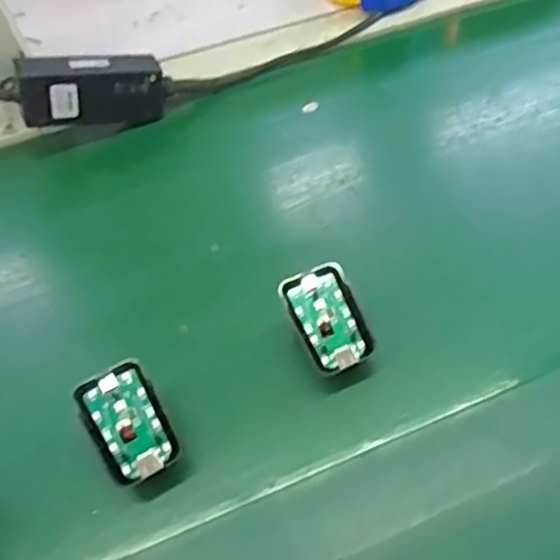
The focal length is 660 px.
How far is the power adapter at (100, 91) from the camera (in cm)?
56.3
